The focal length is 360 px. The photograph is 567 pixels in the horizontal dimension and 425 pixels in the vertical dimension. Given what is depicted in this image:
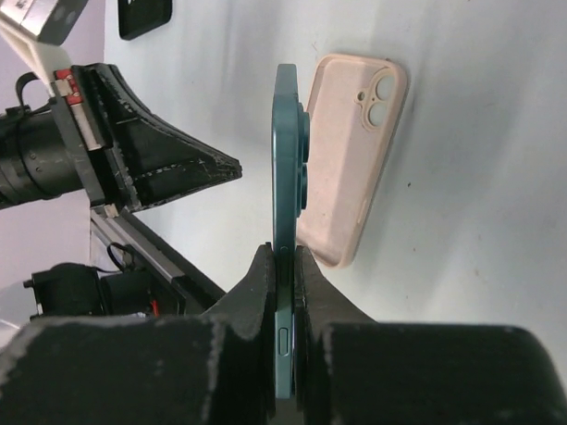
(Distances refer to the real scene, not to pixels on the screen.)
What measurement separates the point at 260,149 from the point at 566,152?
234mm

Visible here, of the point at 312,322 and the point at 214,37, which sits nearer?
the point at 312,322

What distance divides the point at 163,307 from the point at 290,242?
440 millimetres

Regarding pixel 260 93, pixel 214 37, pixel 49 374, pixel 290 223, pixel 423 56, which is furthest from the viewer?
pixel 214 37

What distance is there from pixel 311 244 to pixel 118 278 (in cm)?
33.4

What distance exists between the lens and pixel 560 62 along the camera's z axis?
0.556 feet

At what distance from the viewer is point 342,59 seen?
0.263 meters

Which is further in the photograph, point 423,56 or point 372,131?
point 372,131

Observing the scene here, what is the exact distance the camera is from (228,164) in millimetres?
276

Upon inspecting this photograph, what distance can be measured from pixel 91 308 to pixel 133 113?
0.316 m

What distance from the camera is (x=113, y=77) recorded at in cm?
24.4

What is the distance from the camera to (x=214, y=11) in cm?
37.7

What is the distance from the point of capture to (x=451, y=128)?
209 mm

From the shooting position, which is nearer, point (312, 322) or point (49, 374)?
point (49, 374)

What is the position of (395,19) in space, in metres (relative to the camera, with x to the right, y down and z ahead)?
(0.072, -0.124, 0.230)

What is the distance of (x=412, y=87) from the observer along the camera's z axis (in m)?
0.225

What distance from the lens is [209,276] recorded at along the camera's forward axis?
0.428 meters

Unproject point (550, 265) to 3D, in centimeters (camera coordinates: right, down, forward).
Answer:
(13.5, 2.7, 17.8)

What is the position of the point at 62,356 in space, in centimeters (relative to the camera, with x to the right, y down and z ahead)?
(-2.0, 1.3, 3.3)

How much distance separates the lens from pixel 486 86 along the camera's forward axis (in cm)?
19.4

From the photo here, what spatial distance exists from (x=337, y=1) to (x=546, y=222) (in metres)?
0.203

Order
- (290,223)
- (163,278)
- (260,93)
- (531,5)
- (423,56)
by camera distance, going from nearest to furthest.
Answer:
(290,223) < (531,5) < (423,56) < (260,93) < (163,278)

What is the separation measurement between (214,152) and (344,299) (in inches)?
8.05
